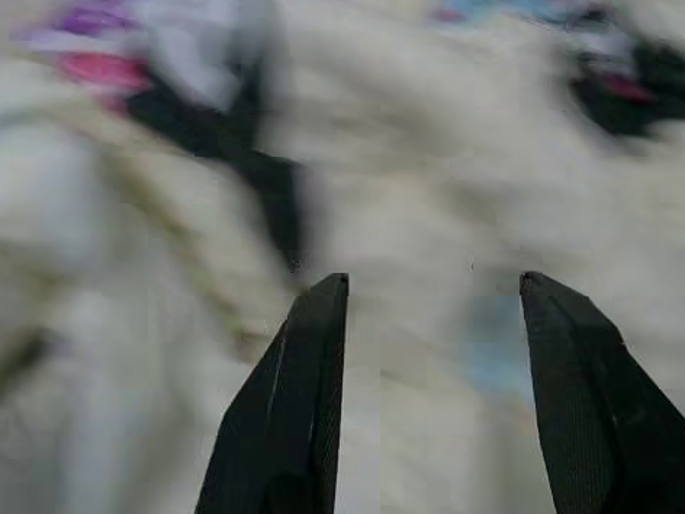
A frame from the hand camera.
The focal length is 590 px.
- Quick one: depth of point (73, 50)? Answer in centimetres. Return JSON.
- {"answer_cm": 34.8}
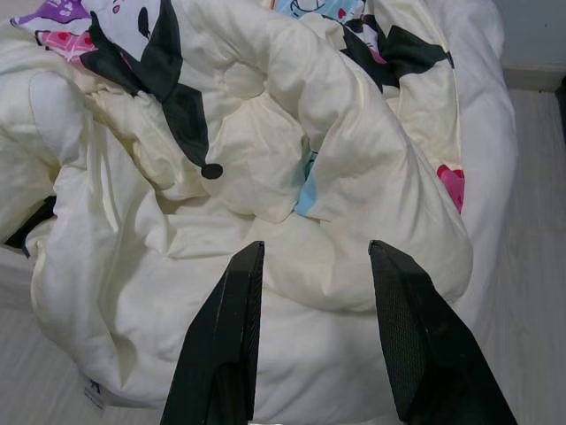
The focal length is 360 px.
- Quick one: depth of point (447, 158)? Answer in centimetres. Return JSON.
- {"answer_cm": 32.3}
